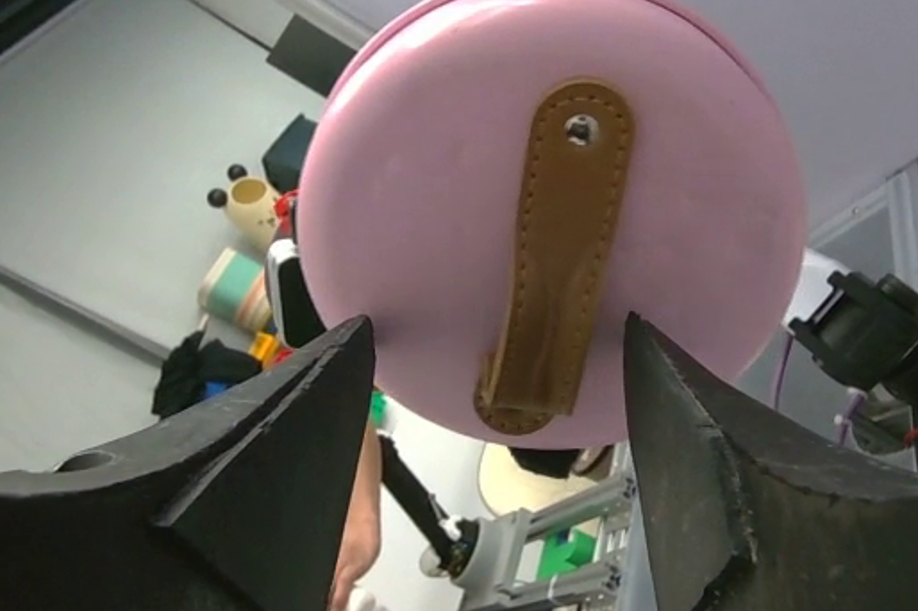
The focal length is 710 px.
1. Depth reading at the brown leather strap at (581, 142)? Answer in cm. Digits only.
12.3
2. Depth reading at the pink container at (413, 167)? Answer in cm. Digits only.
13.0
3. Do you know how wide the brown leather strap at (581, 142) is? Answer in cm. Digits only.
1.7
